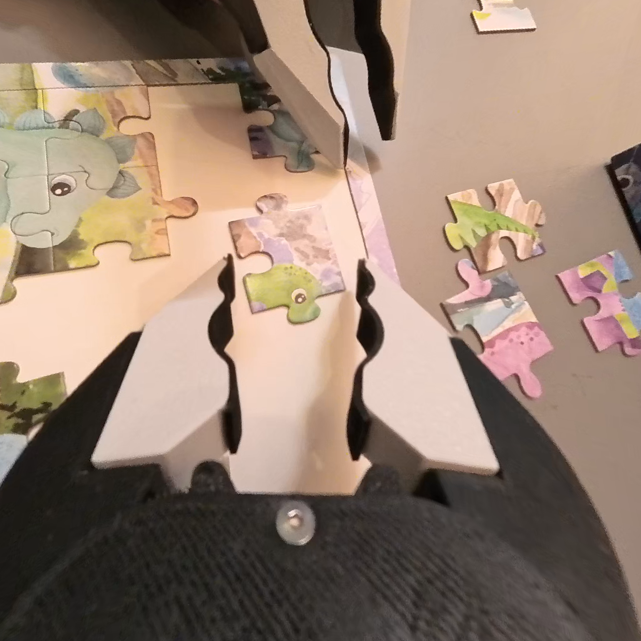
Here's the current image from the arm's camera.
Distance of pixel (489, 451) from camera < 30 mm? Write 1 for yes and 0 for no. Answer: 0
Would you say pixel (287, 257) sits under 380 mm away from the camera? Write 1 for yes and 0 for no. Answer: 1
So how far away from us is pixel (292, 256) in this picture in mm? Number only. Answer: 160
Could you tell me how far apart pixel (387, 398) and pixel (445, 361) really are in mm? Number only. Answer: 20
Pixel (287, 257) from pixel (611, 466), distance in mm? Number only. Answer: 190
